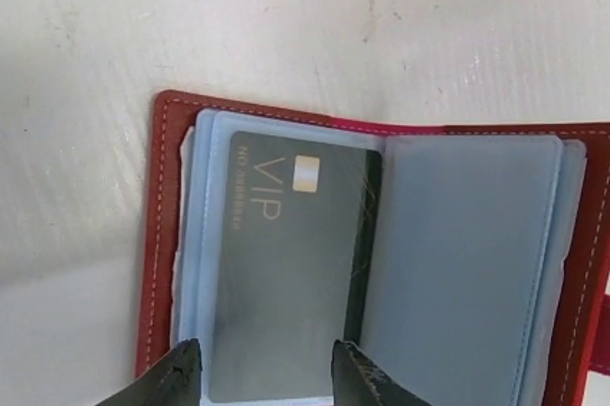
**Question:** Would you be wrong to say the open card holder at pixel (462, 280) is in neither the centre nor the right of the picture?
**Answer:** yes

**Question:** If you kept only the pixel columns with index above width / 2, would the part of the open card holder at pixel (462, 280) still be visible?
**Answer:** yes

